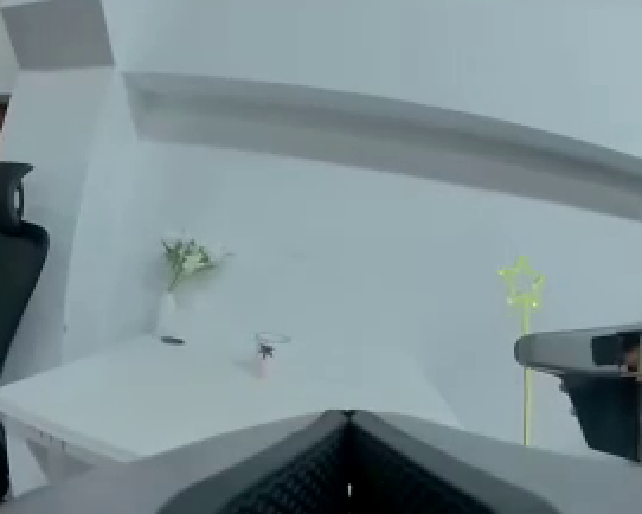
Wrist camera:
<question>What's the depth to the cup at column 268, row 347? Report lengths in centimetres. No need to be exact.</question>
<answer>77 cm</answer>
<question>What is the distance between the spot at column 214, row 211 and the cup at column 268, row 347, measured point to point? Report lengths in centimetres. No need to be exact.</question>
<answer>46 cm</answer>
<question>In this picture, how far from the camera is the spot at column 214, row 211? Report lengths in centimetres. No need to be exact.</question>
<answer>102 cm</answer>
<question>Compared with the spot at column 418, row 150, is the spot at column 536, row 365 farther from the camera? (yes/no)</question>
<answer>No</answer>
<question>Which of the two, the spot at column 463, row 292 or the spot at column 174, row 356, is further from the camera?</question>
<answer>The spot at column 463, row 292</answer>
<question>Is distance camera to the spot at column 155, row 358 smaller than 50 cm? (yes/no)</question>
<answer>No</answer>
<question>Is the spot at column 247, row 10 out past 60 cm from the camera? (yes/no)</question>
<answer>Yes</answer>
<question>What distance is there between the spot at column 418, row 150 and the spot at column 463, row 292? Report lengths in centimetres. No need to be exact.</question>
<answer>45 cm</answer>
